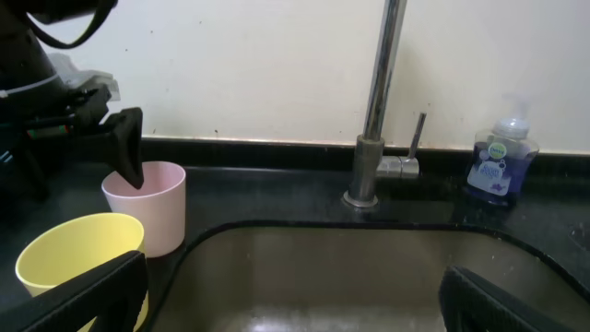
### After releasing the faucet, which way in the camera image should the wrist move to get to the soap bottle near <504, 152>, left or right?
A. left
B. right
B. right

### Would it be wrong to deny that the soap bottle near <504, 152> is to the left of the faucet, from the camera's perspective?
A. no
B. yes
A. no

